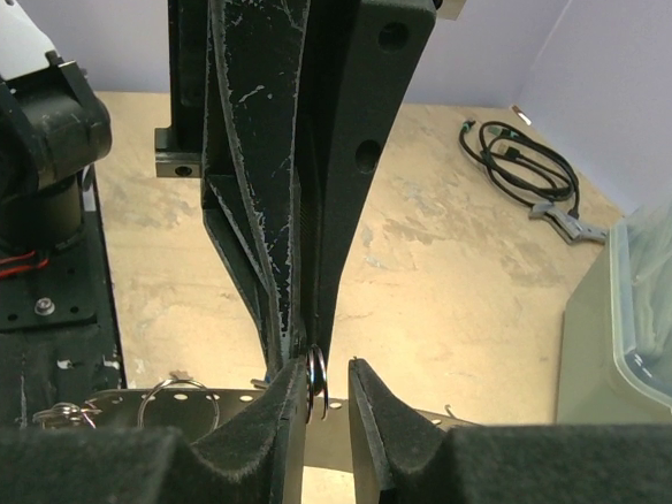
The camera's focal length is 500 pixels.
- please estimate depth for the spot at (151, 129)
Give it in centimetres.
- I'd say 58.1 cm.
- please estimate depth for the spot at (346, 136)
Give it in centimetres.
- I'd say 13.6 cm.
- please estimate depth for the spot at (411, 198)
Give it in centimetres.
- I'd say 62.0 cm.
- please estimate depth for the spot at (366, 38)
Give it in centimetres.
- I'd say 12.0 cm.
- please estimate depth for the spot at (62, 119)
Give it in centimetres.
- I'd say 32.9 cm.
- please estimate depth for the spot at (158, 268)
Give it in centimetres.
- I'd say 43.9 cm.
